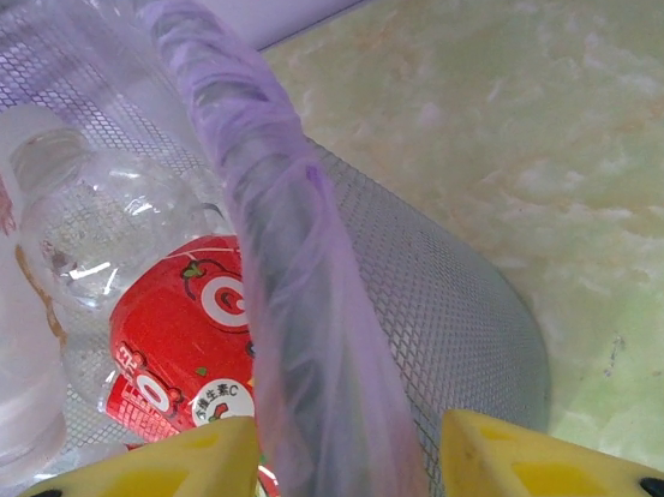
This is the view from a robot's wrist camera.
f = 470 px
How far are point (x=393, y=112) and the bin @ (x=276, y=203) from each other? 31.1 cm
Looking at this photo, is the bin @ (x=276, y=203) or point (x=617, y=125) farther from where the picture was taken? Point (x=617, y=125)
Distance from point (x=617, y=125) to point (x=265, y=245)? 28.6 cm
nearer the camera? point (x=298, y=329) or point (x=393, y=112) Point (x=298, y=329)
distance from camera to point (x=265, y=245)? 8.5 cm
Judging from the image, how far is point (x=298, y=329) from point (x=537, y=185)? 27.5 cm
If I'm looking through this camera, how far away is point (x=428, y=172)? 35.1 cm
